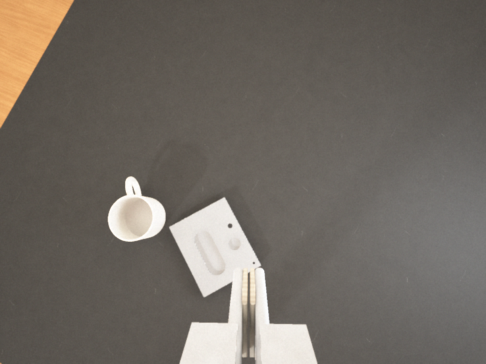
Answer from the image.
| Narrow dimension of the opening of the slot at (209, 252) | 3.2 cm |
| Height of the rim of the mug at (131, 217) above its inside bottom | 5.6 cm |
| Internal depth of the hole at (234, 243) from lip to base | 0.4 cm |
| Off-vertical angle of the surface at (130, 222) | 90 deg |
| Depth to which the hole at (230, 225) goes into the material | 1.2 cm |
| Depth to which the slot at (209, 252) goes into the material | 0.5 cm |
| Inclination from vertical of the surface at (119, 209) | 0 deg |
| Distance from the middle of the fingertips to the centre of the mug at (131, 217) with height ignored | 19.4 cm |
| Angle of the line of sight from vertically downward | 7 deg |
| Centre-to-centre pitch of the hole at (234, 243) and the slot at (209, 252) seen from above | 4.7 cm |
